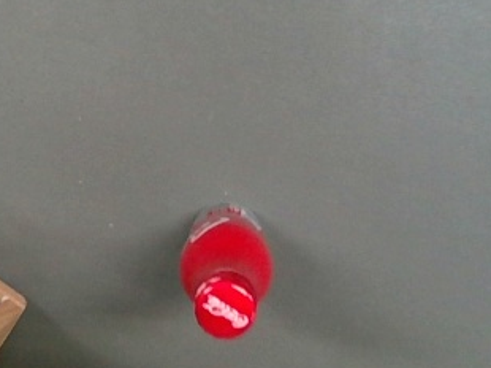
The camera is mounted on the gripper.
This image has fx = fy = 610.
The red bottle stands 18.4 cm high.
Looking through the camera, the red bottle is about 30.1 cm away.
